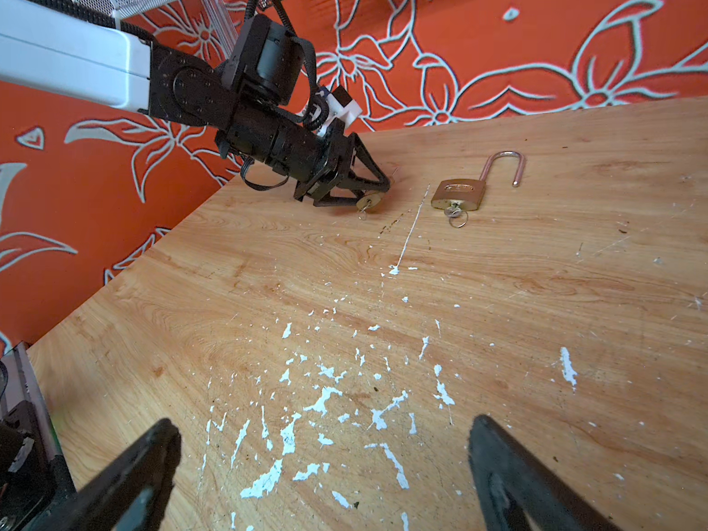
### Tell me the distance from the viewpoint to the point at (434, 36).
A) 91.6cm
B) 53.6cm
B

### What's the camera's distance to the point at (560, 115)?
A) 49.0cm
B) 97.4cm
A

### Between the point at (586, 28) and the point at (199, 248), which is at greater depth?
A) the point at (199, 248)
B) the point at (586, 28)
A

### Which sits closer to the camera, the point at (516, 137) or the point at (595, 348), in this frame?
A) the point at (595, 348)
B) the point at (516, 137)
A

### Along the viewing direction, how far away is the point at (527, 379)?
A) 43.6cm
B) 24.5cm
B

